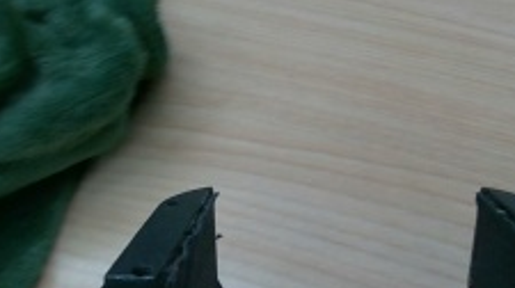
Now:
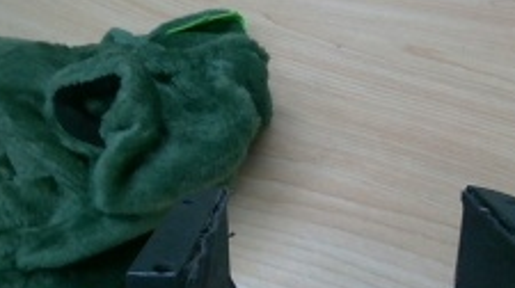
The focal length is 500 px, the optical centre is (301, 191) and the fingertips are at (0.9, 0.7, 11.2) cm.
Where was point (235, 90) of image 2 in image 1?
[112, 20]
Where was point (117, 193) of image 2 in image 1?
out of view
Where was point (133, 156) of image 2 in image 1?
out of view
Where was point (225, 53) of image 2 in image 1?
out of view
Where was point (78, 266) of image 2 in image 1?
out of view
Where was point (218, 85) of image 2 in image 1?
[94, 16]
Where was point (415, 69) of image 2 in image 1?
[322, 8]
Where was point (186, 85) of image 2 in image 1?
[62, 23]
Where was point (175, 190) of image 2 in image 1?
[48, 132]
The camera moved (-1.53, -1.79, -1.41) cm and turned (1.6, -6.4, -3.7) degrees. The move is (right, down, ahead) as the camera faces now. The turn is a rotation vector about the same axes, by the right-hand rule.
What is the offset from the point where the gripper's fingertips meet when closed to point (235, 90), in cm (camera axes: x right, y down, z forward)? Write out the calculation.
In image 1: (112, 20)
Lens distortion: small
With the camera's turn undone = (112, 20) rotated by (-1.6, 6.4, 3.7) degrees = (185, 31)
Shift in y = 31 - 90 = -59 px
Pixels from centre = 31 - 191 = -160 px
Depth = (focal length · move down - pixels from centre · move ahead) / shift = (500 · (-1.79) - (-160) · (-1.41)) / (-59) = (-895 - 225.6) / (-59) = -1120.6 / (-59) = 19.0 cm
Right of the camera = (x - centre x) · depth / focal length = (235 - 301) · 19.0 / 500 = -2.5 cm
Down from the camera = (y - centre y) · depth / focal length = (90 - 191) · 19.0 / 500 = -3.8 cm
Offset = (right, down, depth) - fingertips = (-2.5, -3.8, 19.0) - (0.9, 0.7, 11.2) = (-3.4, -4.5, 7.8) cm
Would closing now pinch that exact spot? no
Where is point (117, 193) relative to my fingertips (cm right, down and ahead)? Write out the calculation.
In image 1: out of view, so can't triangulate
Depth by eye ≈ 17.6 cm
Right of the camera = (x - centre x) · depth / focal length = (117 - 301) · 17.6 / 500 = -6.5 cm
Down from the camera = (y - centre y) · depth / focal length = (193 - 191) · 17.6 / 500 = 0.1 cm
Offset = (right, down, depth) - fingertips = (-6.5, 0.1, 17.6) - (0.9, 0.7, 11.2) = (-7.4, -0.6, 6.4) cm
Would closing now pinch that exact spot? no
